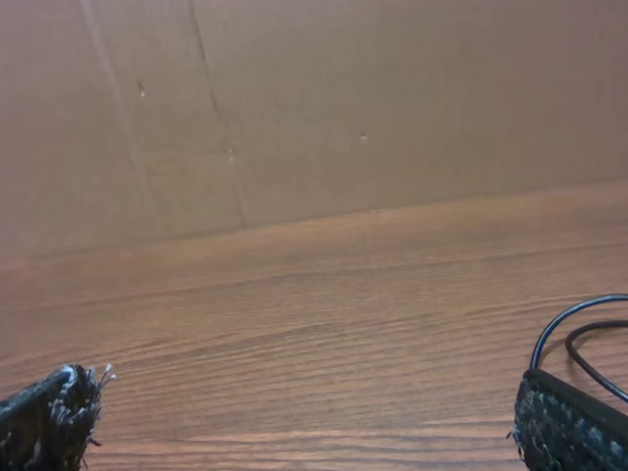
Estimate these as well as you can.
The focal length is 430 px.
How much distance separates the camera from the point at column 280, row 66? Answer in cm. Around 55.5cm
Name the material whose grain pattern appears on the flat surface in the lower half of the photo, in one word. Wood
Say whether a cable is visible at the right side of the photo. Yes, it is.
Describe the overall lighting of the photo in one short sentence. The lighting is soft and fairly even, with no harsh shadows.
